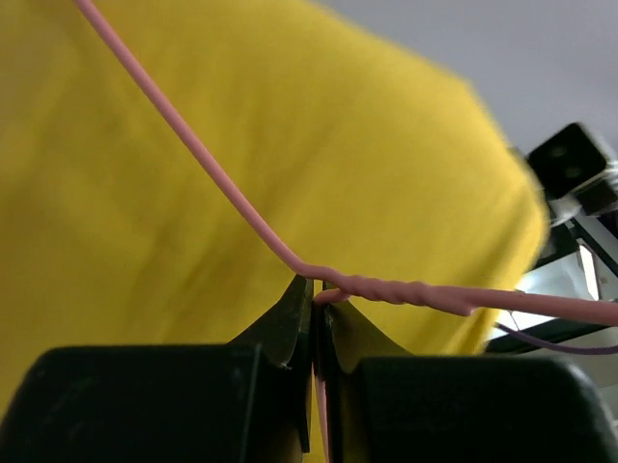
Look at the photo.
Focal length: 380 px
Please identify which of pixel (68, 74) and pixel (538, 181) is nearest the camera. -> Pixel (68, 74) is closest.
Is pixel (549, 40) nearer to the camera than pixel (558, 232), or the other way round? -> Looks like pixel (549, 40).
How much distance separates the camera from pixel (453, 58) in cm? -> Around 54.5 centimetres.
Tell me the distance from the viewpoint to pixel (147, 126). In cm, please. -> 18.3 centimetres or so.
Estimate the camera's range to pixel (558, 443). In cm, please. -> Roughly 2.9 centimetres from the viewpoint.
